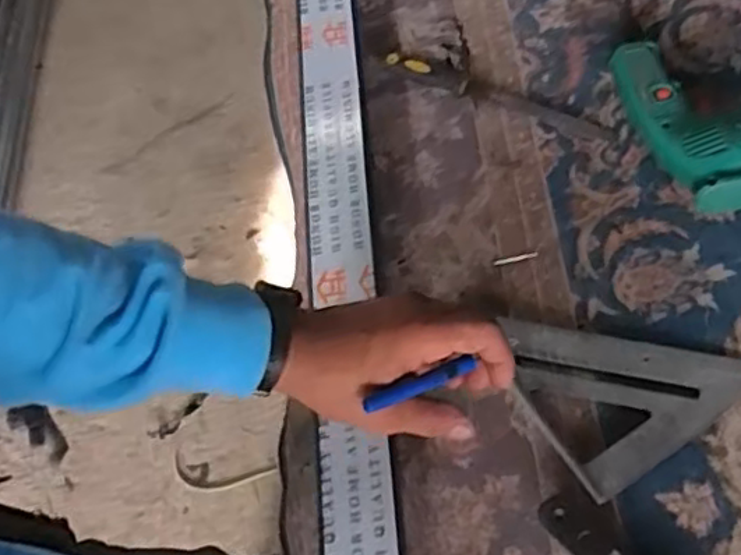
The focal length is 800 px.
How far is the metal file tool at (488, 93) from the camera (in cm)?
74.2
